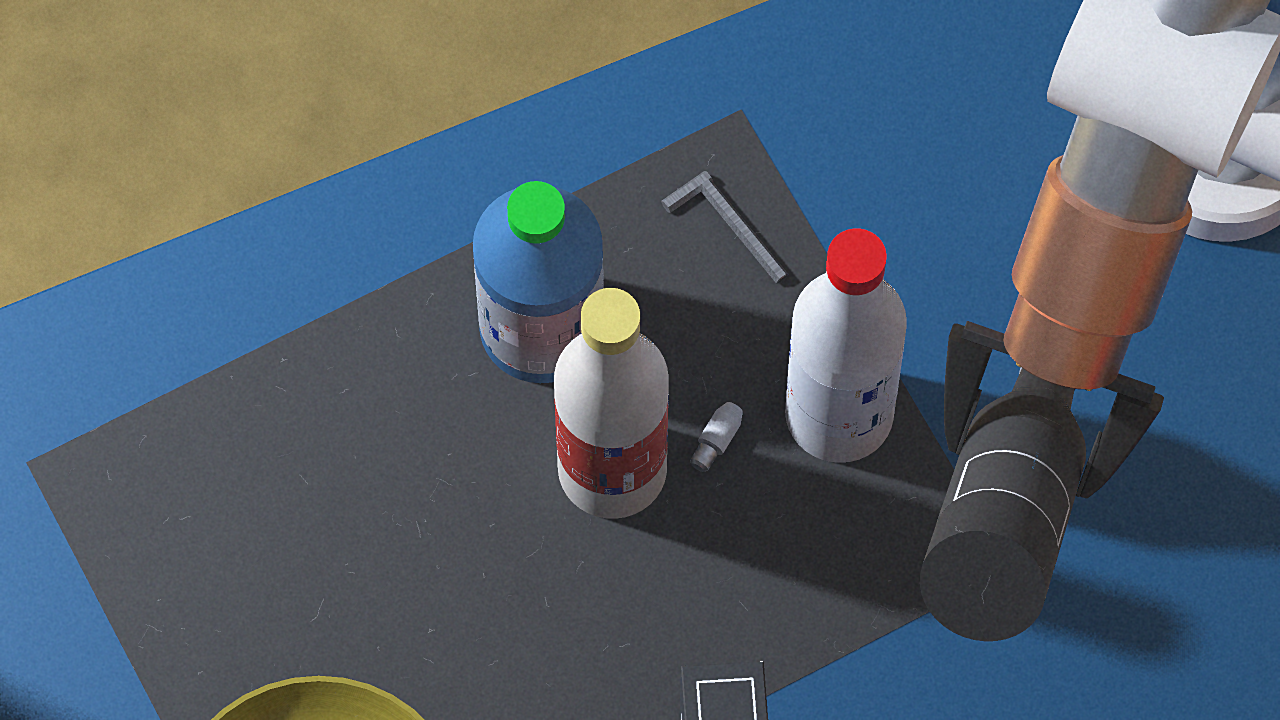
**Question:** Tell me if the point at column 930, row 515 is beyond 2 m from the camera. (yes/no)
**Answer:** yes

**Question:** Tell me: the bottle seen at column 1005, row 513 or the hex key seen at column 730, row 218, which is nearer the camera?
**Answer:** bottle

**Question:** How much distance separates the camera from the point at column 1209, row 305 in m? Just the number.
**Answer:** 2.77

